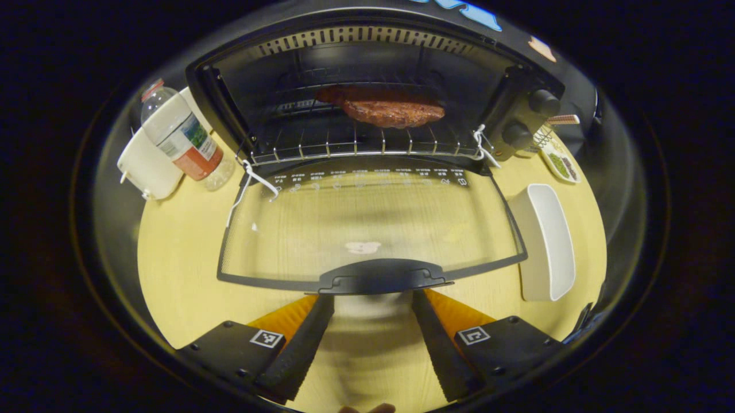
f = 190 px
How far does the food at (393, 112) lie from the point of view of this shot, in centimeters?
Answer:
Somewhere near 14.1 cm.
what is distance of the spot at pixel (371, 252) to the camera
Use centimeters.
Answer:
The depth is 15.8 cm.
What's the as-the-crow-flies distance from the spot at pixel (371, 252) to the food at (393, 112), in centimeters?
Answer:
I'd say 14.4 cm.
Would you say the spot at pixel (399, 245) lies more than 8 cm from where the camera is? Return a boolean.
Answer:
true
